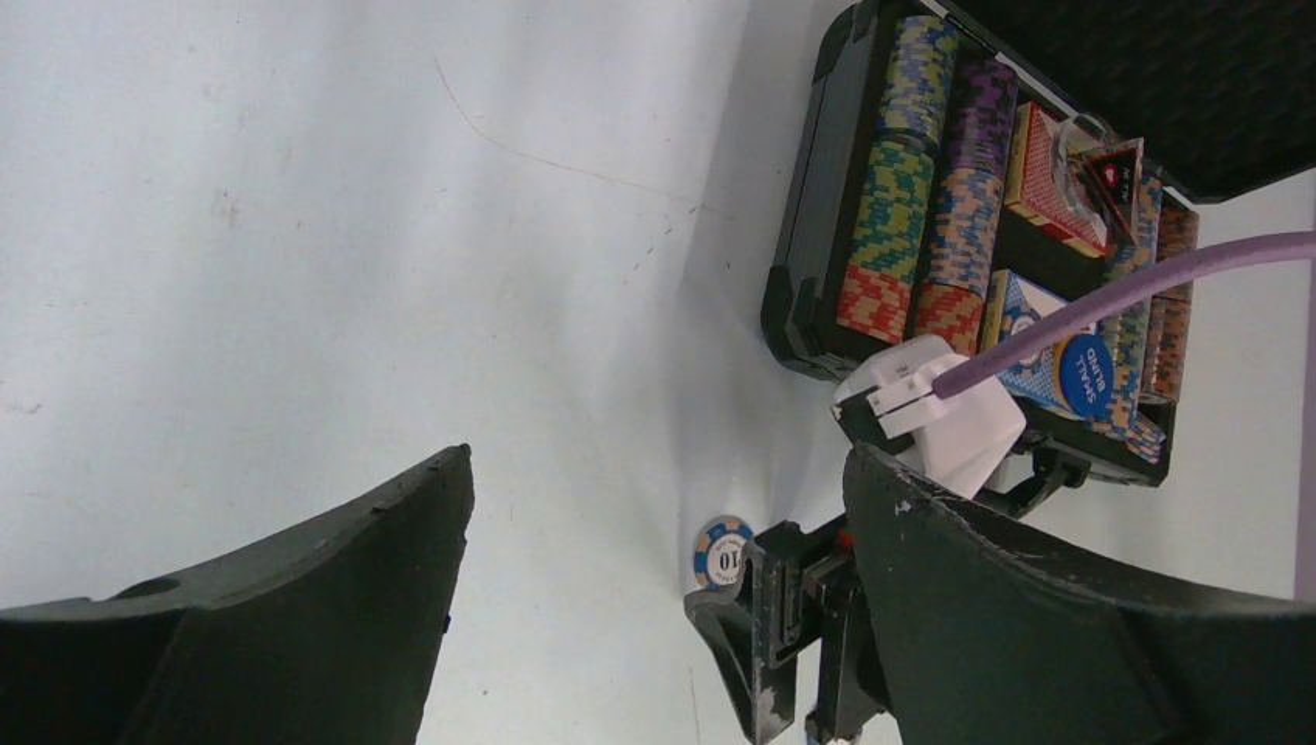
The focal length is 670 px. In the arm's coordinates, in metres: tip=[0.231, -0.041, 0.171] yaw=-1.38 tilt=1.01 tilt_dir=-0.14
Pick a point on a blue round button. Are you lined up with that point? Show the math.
Blue round button: pixel (1085, 365)
Spot straight below the gripper: (490, 436)
Offset right in the image ≈ 0.331 m
Offset up in the image ≈ 0.036 m
Image right, in the arm's axes = (cos(yaw), sin(yaw)) = (cos(-1.38), sin(-1.38)) = (0.190, -0.982)
Image up, in the arm's axes = (-sin(yaw), cos(yaw)) = (0.982, 0.190)
Move = offset right * image right + offset up * image up = 0.331 * (0.190, -0.982) + 0.036 * (0.982, 0.190) = (0.098, -0.318) m
New position = tip + move = (0.231, -0.041) + (0.098, -0.318) = (0.329, -0.359) m
Length of the move = sqrt(0.098^2 + (-0.318)^2) = 0.333 m
Lined up (within 0.02 m)? 0.333 >= 0.02, so no
